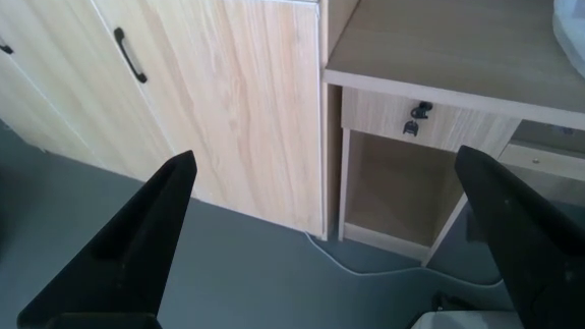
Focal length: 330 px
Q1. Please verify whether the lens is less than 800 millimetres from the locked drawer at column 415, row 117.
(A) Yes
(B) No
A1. (A)

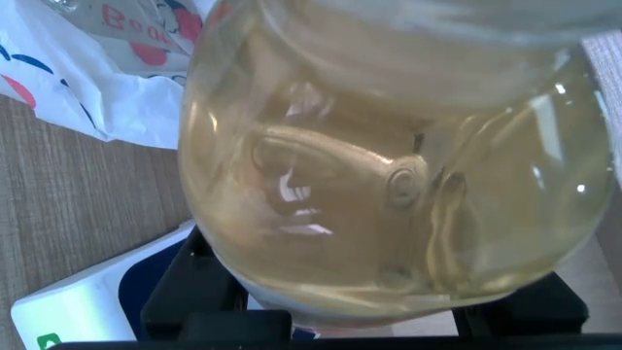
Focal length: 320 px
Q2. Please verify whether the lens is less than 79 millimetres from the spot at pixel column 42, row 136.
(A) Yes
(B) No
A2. (B)

